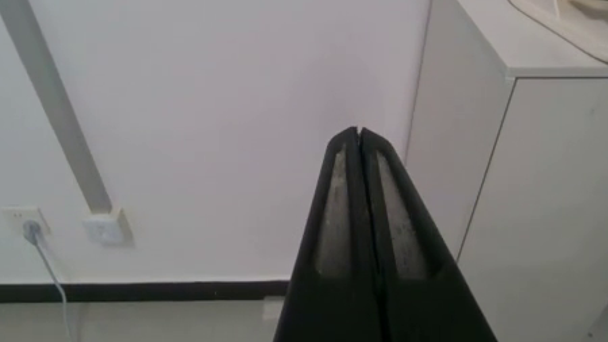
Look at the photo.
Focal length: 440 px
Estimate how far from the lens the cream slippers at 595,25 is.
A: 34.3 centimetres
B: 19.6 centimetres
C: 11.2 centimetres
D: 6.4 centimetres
A: 34.3 centimetres
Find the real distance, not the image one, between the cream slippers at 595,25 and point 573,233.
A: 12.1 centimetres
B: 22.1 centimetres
B: 22.1 centimetres
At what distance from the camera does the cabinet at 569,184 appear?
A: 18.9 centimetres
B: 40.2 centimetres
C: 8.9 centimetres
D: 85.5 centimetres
B: 40.2 centimetres
